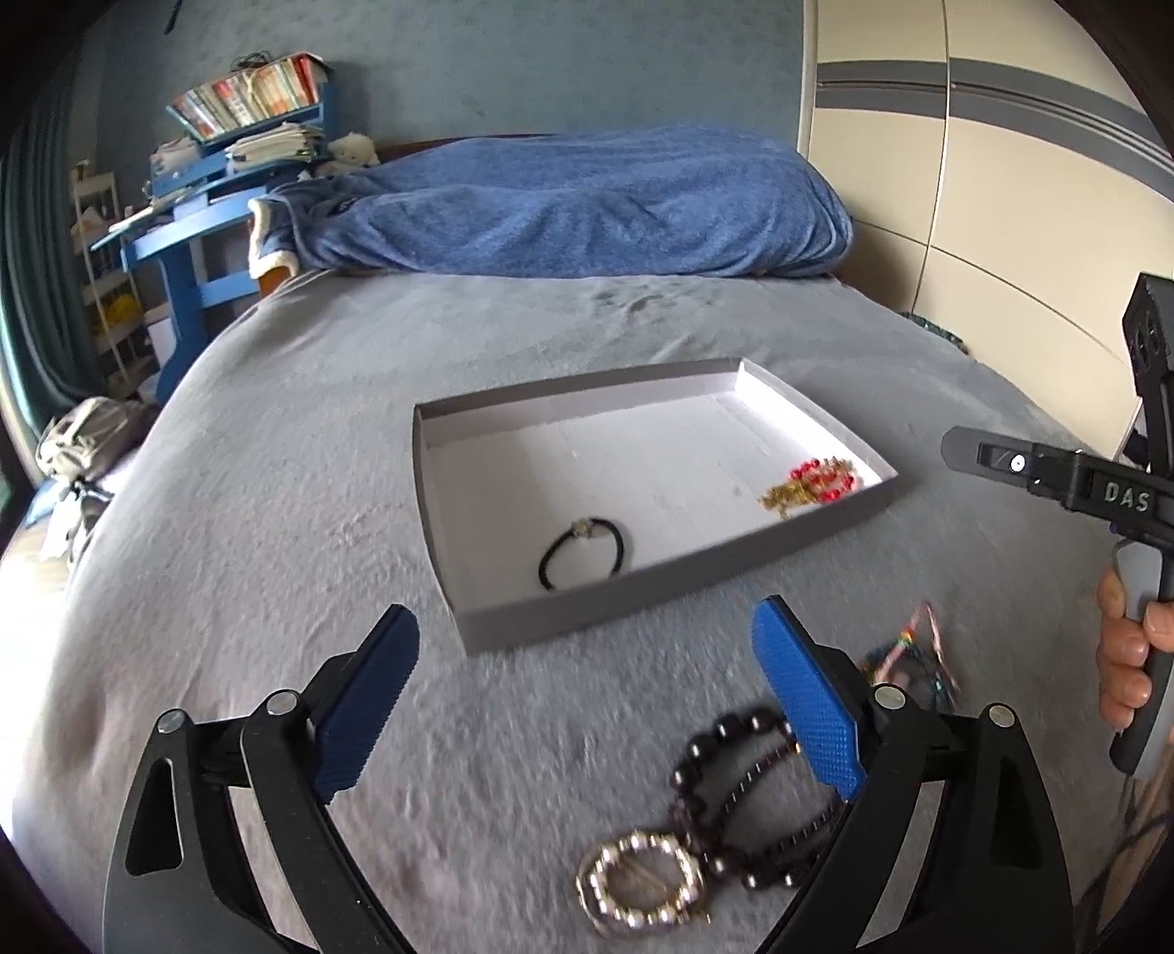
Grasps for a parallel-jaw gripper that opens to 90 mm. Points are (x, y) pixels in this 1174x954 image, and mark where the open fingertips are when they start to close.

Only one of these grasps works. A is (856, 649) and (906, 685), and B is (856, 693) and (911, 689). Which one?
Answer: A

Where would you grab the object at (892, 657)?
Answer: [[862, 653], [901, 681]]

